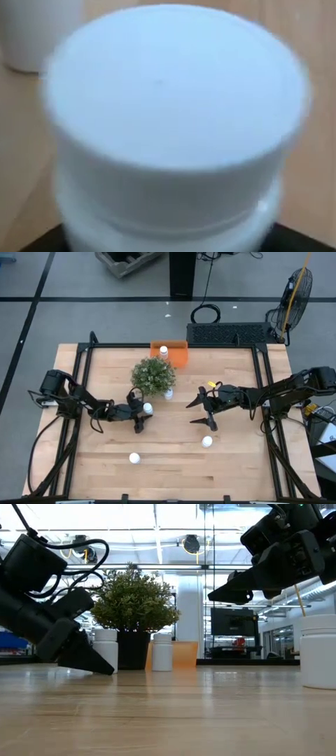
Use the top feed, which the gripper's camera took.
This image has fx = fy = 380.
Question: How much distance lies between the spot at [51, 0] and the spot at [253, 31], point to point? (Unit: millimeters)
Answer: roughly 109 millimeters

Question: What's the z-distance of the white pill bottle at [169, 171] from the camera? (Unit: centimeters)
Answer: The depth is 4.1 centimeters.

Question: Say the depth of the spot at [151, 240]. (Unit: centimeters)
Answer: Looks like 5.2 centimeters.

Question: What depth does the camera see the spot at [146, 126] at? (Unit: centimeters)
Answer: The spot at [146, 126] sits about 4.4 centimeters away.

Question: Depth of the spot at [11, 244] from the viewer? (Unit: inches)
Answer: Looks like 4.1 inches.

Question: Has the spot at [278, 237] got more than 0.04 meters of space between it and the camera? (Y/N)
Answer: Y

